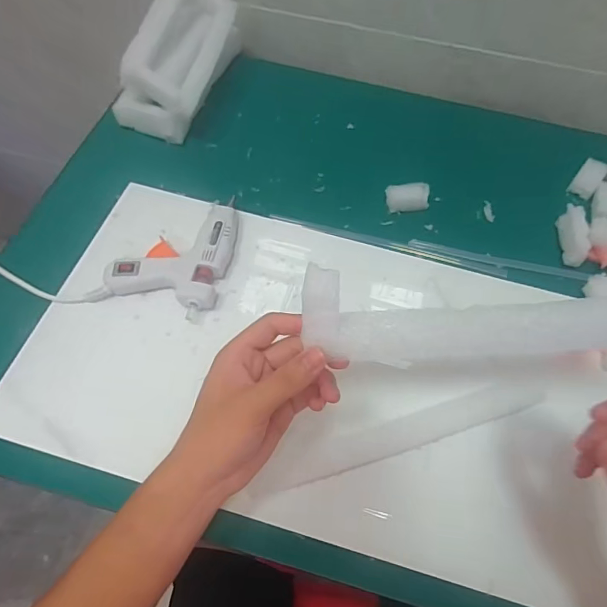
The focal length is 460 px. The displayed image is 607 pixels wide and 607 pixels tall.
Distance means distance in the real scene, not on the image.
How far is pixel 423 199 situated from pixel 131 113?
14.39 inches

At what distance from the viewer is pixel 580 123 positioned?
2.031 feet

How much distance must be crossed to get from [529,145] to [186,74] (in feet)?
1.380

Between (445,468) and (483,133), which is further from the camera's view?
(483,133)

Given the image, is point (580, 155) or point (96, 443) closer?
point (96, 443)

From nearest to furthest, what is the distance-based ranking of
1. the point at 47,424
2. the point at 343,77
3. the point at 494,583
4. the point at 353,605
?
the point at 494,583 → the point at 47,424 → the point at 353,605 → the point at 343,77

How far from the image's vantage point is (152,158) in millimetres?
583

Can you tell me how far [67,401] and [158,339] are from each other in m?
0.095

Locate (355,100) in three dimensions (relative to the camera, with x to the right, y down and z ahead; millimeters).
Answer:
(72, -271, 642)

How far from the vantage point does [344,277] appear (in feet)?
1.570

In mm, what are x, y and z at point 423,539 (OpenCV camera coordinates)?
(99, 194, 358)

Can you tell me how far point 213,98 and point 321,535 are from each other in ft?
1.794

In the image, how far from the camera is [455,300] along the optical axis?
0.468 m

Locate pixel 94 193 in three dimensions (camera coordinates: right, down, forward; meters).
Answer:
(-0.233, -0.121, 0.546)

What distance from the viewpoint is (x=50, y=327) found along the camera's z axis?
460mm

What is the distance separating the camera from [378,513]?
0.367 meters

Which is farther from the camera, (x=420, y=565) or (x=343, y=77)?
(x=343, y=77)

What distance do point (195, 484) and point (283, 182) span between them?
0.387 metres

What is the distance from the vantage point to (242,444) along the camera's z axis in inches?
11.30

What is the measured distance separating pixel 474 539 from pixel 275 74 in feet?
2.041

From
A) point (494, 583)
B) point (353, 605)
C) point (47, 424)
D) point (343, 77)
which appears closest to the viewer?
point (494, 583)

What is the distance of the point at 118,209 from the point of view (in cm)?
54.1

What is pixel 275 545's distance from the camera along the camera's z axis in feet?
1.203
